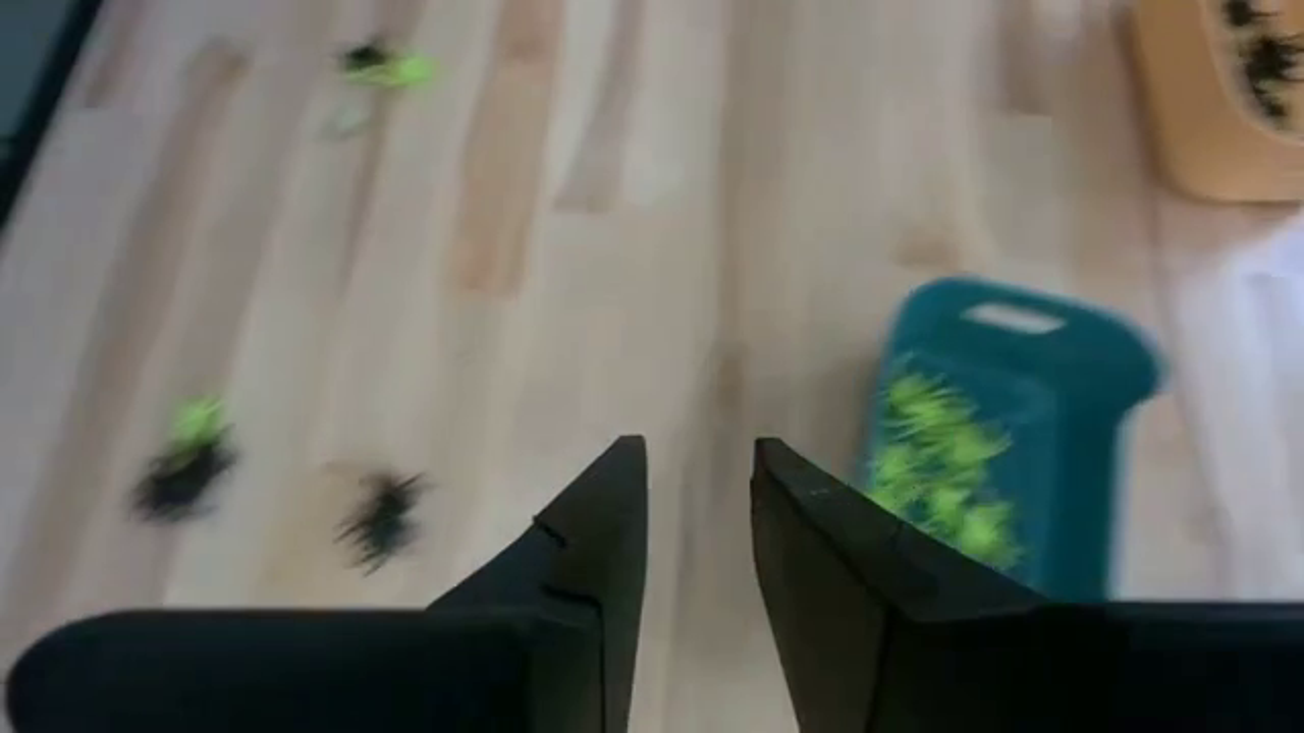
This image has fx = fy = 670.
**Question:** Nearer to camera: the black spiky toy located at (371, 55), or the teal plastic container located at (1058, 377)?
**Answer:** The teal plastic container.

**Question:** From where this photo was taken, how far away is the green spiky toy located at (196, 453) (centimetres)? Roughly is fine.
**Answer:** 30 cm.

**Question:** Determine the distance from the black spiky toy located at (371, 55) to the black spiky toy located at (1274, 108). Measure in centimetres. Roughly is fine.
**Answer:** 48 cm.

